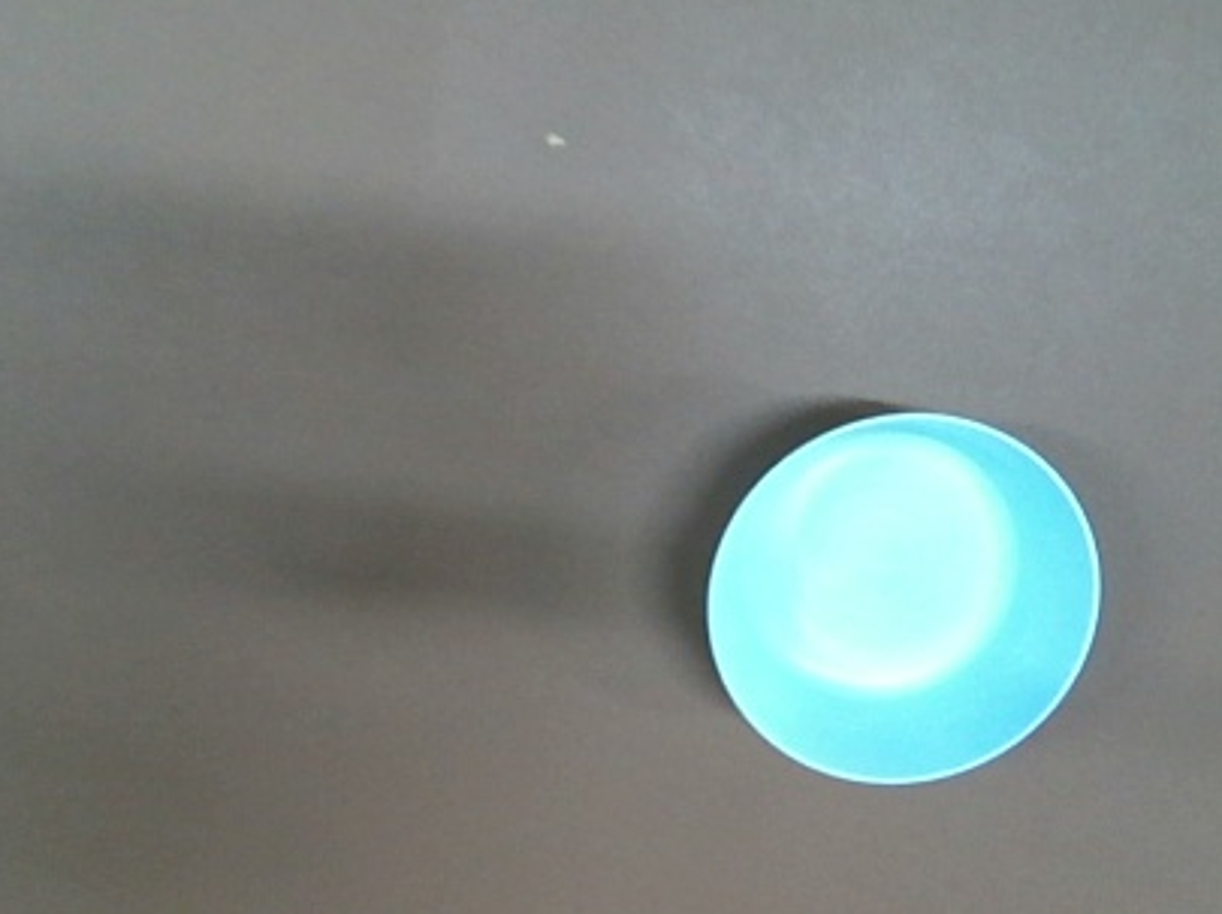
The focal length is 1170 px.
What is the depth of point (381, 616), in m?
0.403
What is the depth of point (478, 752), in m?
0.415
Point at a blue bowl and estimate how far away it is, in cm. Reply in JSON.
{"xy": [903, 592], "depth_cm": 38.9}
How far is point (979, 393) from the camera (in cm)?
37.7
